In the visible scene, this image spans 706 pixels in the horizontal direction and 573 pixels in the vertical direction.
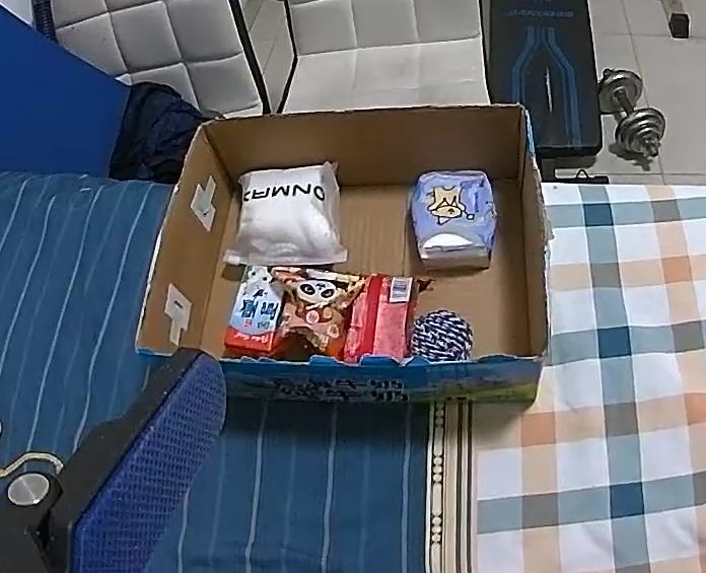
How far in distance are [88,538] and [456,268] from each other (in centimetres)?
55.9

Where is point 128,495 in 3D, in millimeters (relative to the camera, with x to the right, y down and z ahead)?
(-35, 33, 89)

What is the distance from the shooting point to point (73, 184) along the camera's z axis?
76.6 cm

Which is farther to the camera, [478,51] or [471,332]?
[478,51]

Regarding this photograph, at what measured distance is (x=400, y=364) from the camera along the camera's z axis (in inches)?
18.25

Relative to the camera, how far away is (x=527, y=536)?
48.6 centimetres

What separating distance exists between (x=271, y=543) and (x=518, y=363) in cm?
27.2

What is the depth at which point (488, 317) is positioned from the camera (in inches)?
23.05

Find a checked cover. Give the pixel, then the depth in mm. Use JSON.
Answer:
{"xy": [649, 299], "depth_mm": 559}

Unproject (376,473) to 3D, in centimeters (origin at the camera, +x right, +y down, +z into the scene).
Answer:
(1.6, 16.6, 54.0)

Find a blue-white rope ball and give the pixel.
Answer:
[440, 331]

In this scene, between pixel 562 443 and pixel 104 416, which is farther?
pixel 104 416

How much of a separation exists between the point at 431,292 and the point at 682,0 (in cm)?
188.2

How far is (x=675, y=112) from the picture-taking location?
1.579m

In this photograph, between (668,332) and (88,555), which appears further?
(668,332)

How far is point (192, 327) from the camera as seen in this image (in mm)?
618

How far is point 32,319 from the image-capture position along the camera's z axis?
26.67 inches

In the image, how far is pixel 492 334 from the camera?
576mm

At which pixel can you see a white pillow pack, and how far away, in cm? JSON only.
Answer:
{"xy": [288, 210], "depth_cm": 61.6}

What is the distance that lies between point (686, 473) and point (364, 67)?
103.0 centimetres

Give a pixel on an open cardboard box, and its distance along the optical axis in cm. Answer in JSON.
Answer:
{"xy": [533, 228], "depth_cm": 53.7}

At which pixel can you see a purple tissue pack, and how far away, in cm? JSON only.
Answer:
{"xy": [451, 217], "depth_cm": 60.8}
